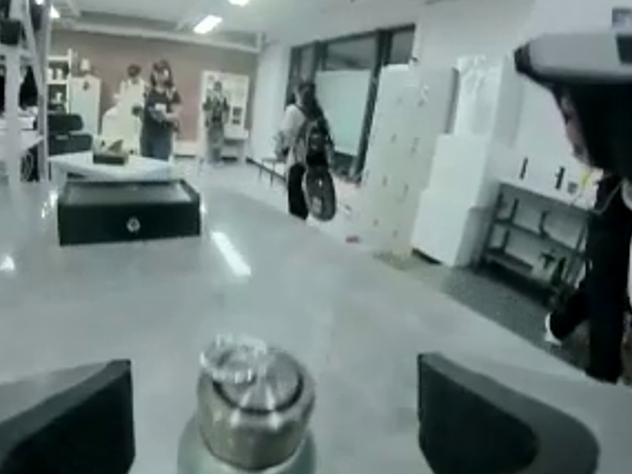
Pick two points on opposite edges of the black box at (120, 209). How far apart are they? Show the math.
True size ≈ 23.4 cm
Edge pixels: (58, 213), (198, 206)
Apparent size = √((198 − 58)² + (213 − 206)²) = 140 px
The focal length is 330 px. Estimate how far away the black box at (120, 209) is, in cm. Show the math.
Depth = focal length × true size ÷ apparent size = 330 × 23.4 ÷ 140 = 55.2 cm
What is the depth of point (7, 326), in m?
0.293
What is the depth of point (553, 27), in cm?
211.5
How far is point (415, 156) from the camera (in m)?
3.058
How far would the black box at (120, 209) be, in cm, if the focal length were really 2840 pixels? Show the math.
Depth = focal length × true size ÷ apparent size = 2840 × 23.4 ÷ 140 = 474.7 cm
